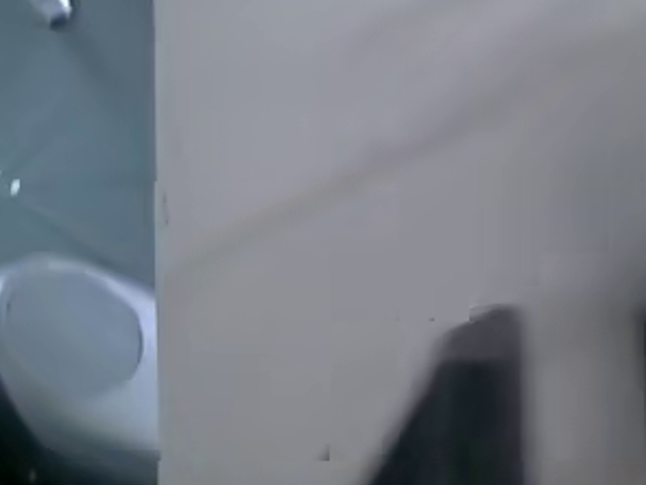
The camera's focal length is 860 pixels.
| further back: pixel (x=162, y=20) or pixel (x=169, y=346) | Pixel (x=162, y=20) |
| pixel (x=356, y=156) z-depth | 19.0 centimeters |
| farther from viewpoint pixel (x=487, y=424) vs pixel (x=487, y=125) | Pixel (x=487, y=125) |
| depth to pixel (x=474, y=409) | 7.1 centimeters |
